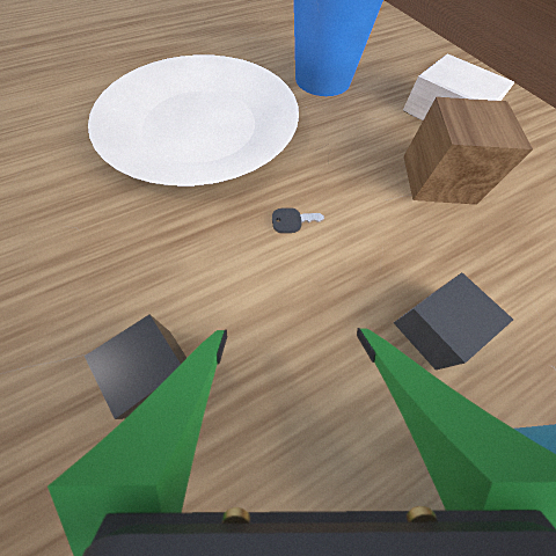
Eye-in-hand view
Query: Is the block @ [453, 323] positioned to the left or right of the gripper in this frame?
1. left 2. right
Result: 2
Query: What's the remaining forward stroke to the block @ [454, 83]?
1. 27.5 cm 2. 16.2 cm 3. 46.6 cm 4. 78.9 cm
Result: 2
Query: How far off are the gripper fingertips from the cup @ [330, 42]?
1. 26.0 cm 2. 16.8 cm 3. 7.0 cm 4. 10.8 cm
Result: 1
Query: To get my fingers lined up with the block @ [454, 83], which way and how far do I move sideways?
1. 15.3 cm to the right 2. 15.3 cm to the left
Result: 1
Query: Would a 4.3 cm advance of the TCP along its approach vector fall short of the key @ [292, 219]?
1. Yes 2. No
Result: 1
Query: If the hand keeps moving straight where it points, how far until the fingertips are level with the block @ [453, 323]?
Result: 1.3 cm
